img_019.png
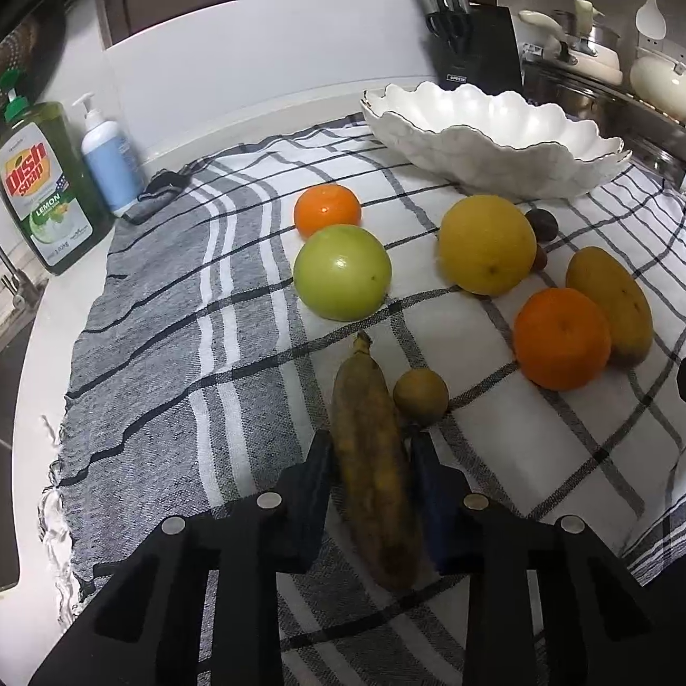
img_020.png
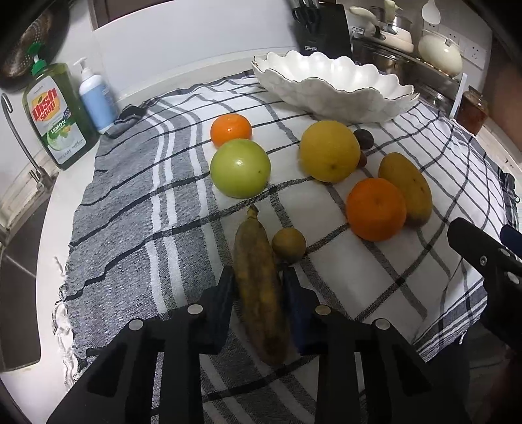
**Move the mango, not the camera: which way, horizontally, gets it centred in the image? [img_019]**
Left

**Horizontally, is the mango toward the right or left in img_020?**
Right

